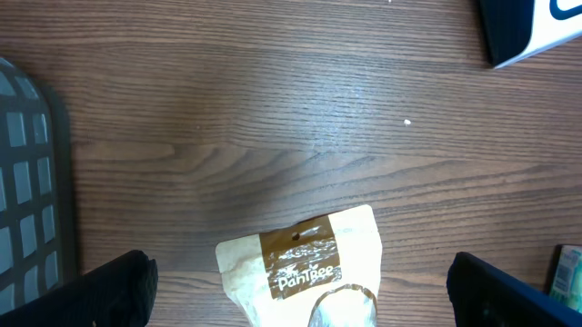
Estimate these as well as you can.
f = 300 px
**Question:** For this image, determine the depth of the tan label at <300, 246>. Report lengths in centimetres. Roughly is fine.
**Answer:** About 27 cm.

**Question:** What would you say the width of the tan label at <300, 246> is? Report lengths in centimetres. Roughly is fine.
**Answer:** I'd estimate 7 cm.

